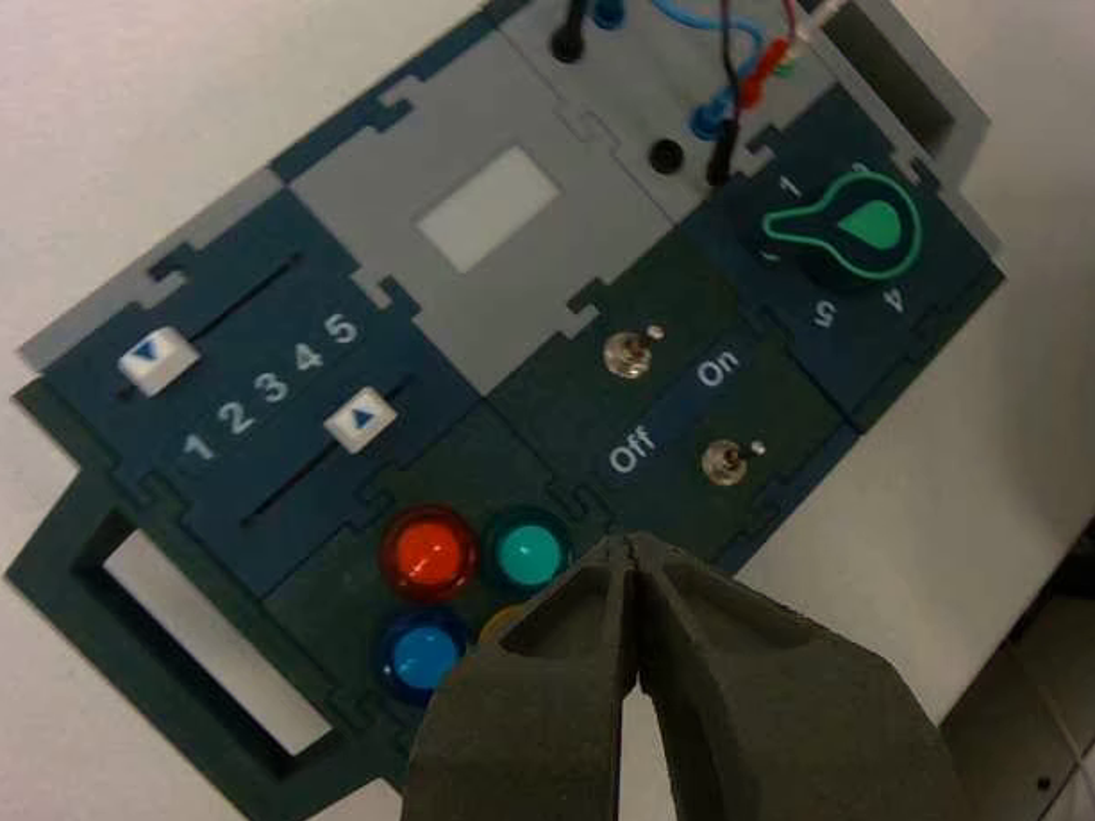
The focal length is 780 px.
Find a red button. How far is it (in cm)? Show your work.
Location: (426, 554)
Endpoints: (387, 563), (475, 548)
Span in the image = √((475 − 387)² + (563 − 548)²) = 89 px
Actual span ≈ 2.9 cm
Depth = focal length × actual span / span in the image = 780 × 2.9 / 89 = 25.4 cm
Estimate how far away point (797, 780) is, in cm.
7.0
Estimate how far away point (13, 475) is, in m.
0.308
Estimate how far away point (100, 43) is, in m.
0.337
